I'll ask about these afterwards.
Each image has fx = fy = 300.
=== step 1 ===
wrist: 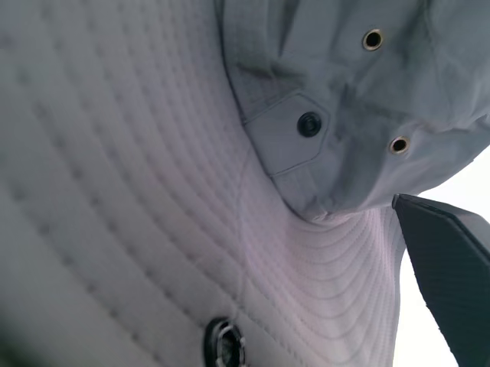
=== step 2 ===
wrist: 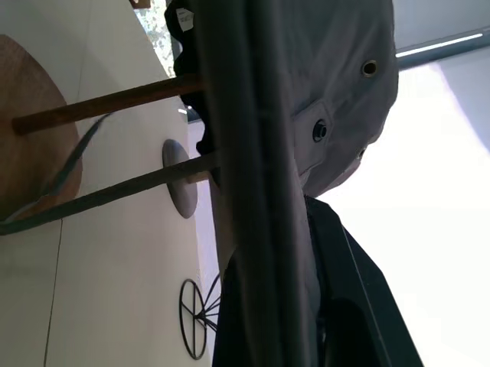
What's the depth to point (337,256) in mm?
65 mm

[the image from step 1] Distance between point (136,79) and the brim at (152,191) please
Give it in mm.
33 mm

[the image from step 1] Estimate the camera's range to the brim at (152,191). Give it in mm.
84 mm

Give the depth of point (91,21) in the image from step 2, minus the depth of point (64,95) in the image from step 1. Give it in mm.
308 mm

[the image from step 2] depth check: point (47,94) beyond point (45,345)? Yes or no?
Yes

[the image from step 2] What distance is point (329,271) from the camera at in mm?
62 mm

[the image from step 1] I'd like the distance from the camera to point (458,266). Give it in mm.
68 mm

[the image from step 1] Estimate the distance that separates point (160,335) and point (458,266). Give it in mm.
72 mm

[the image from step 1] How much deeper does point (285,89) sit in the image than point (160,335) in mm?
47 mm

